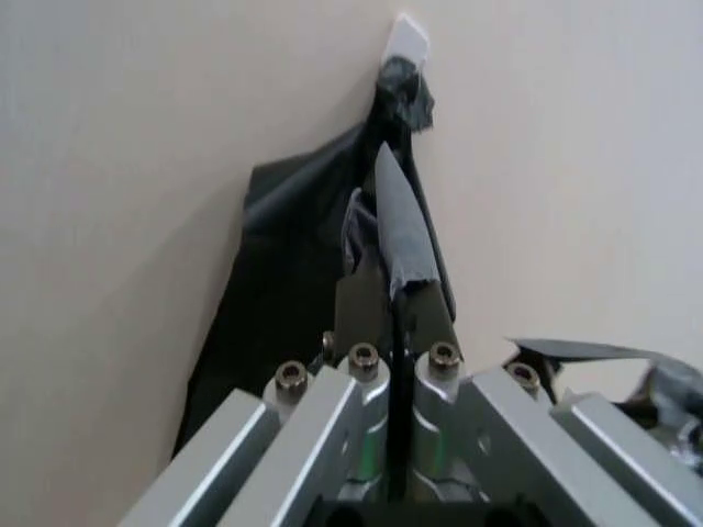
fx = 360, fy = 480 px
1. Give me the depth of the point at (685, 109).
The distance between the lens and the point at (685, 109) is 663 millimeters.
2. which one closer to camera, the point at (478, 143) or the point at (684, 397)?
Checking the point at (478, 143) against the point at (684, 397), the one with less depth is the point at (684, 397).
3. How far would I have to move to get from the point at (684, 397) to the point at (553, 190) in a straight line?
The actual distance between the point at (684, 397) and the point at (553, 190) is close to 444 millimeters.
4. Depth comparison between the point at (553, 190) and the point at (137, 306): which is farther?
Between the point at (553, 190) and the point at (137, 306), the one lying at greater depth is the point at (553, 190).
5. Report the depth value at the point at (426, 169).
The point at (426, 169) appears at a camera distance of 454 millimeters.
6. Give me the range from the camera to the point at (146, 169).
Along the camera's viewing axis, the point at (146, 169) is 318 millimeters out.
7. Using depth, how far is the point at (146, 169) from the point at (478, 143)?
The straight-line distance between the point at (146, 169) and the point at (478, 143) is 394 millimeters.
8. Work out how far the point at (685, 109) is from the point at (426, 169).
The direct distance between the point at (685, 109) and the point at (426, 169) works out to 579 millimeters.
